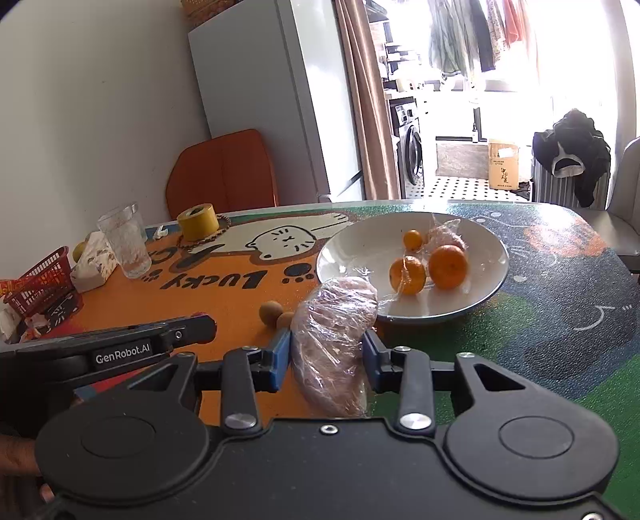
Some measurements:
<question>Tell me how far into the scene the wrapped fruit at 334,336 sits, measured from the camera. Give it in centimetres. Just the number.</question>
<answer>13.0</answer>
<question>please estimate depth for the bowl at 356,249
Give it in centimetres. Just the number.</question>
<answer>36.5</answer>
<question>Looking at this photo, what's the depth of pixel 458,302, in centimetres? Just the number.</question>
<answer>26.8</answer>
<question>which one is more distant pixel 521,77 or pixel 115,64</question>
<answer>pixel 521,77</answer>
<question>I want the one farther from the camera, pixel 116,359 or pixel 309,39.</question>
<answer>pixel 309,39</answer>
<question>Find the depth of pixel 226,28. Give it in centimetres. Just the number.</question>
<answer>82.5</answer>
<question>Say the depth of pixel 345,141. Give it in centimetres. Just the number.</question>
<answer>114.0</answer>
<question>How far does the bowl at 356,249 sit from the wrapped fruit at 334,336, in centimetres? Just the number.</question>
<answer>24.3</answer>
